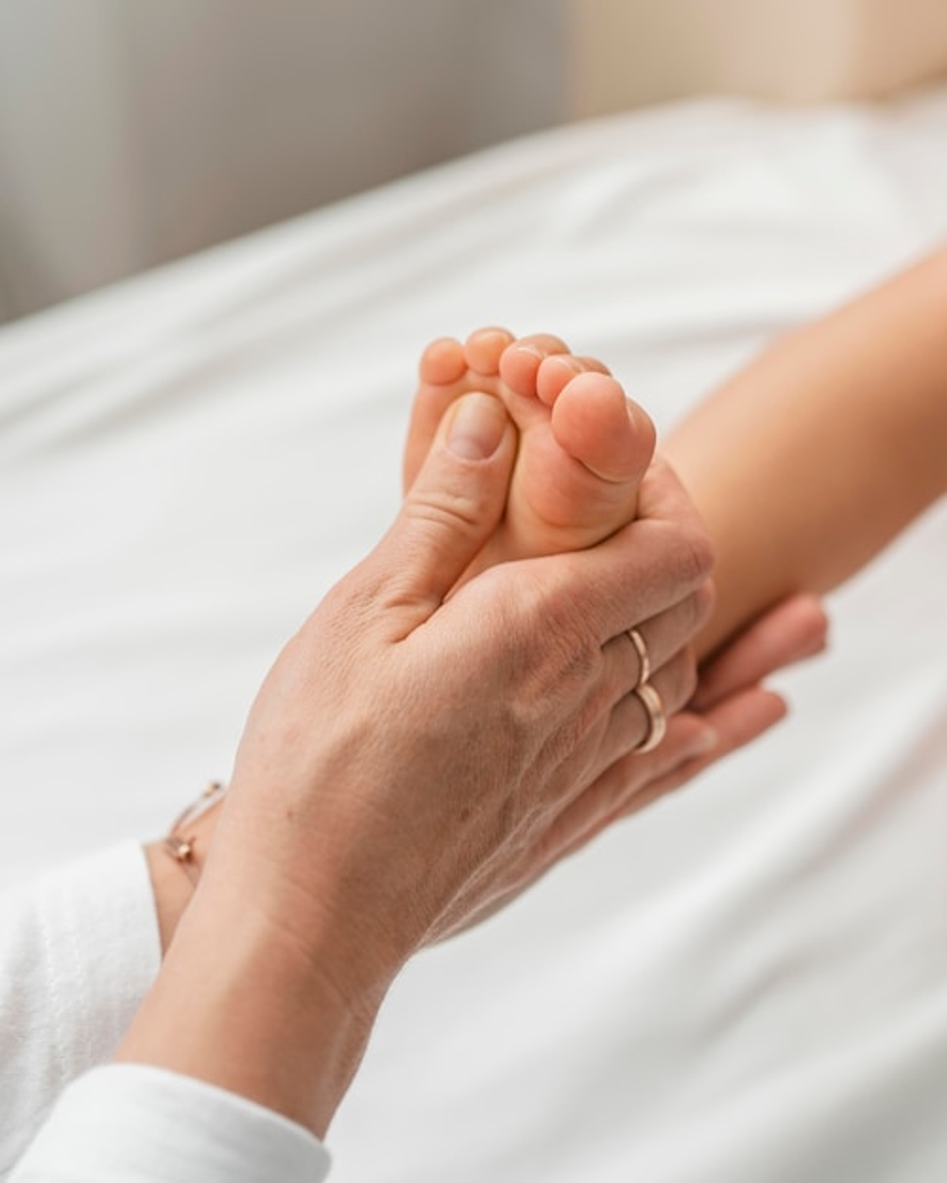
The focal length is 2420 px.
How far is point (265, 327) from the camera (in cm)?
94.8
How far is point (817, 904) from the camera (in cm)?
77.0
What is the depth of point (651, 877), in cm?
77.7
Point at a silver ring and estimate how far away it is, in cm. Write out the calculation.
Pixel: (653, 717)
Edges: (649, 683), (653, 749)
Size in the image = √((653 − 649)² + (749 − 683)²) = 66 px
True size ≈ 1.9 cm
Distance from the camera = focal length × true size / size in the image = 2420 × 1.9 / 66 = 69.7 cm
